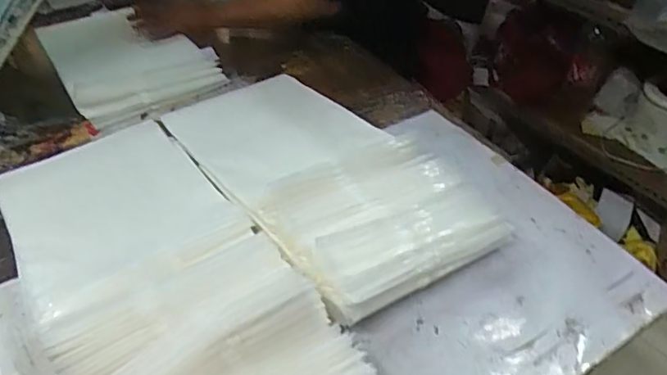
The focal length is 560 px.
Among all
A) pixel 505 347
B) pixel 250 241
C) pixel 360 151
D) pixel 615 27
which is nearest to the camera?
pixel 505 347

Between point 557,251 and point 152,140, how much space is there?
26.07 inches

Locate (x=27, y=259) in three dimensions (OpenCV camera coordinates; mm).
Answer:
(-387, 91, 706)

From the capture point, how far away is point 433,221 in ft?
2.239

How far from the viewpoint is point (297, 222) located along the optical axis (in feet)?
2.242

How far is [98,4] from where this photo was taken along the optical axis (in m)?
1.380

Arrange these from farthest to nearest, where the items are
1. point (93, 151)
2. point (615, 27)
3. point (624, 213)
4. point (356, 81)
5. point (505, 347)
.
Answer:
point (624, 213)
point (615, 27)
point (356, 81)
point (93, 151)
point (505, 347)

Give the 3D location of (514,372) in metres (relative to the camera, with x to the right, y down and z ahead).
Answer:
(0.192, 0.196, 0.594)

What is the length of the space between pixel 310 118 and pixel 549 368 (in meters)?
0.549

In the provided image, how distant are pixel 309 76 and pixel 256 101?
161 mm

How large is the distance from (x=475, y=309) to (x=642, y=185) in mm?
1177

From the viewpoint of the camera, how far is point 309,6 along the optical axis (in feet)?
3.916

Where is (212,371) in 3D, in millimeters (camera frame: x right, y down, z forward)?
(-115, 175, 533)

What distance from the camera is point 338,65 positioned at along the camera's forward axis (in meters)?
1.134

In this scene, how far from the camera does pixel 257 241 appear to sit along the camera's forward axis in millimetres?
676

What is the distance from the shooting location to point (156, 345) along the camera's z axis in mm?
550

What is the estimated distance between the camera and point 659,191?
1539 millimetres

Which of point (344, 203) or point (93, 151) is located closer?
point (344, 203)

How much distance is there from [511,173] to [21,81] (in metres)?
1.146

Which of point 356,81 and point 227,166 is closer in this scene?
point 227,166

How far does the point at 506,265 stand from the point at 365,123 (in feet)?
1.128

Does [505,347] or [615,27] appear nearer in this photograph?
[505,347]

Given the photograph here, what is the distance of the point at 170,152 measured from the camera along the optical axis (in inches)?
36.36
